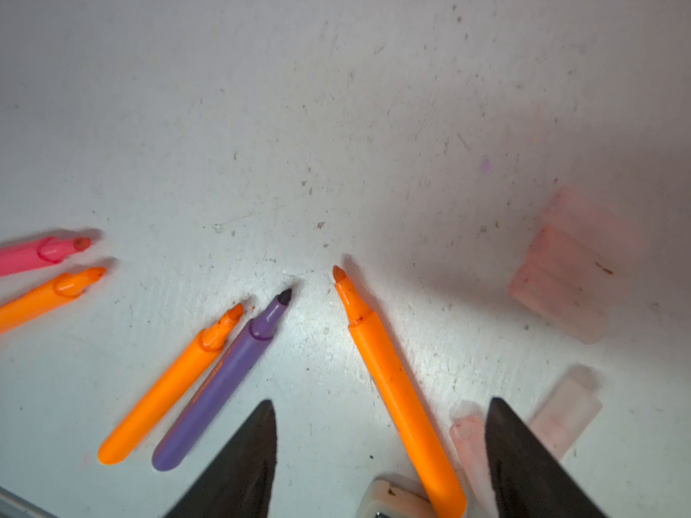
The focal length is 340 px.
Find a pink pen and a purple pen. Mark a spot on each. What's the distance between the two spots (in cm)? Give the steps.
Pink pen: at (43, 253), depth ≈ 17.9 cm
Purple pen: at (252, 340), depth ≈ 16.0 cm
Offset in the image plane ≈ 12.5 cm
Depth offset = 17.9 - 16.0 = 1.9 cm
Distance = √(offset in the image plane² + depth offset²) = √(12.5² + 1.9²) = 12.6 cm
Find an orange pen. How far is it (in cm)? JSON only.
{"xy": [202, 350], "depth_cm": 16.5}
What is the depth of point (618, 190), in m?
0.137
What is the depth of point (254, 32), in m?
0.159
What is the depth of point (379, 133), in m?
0.153
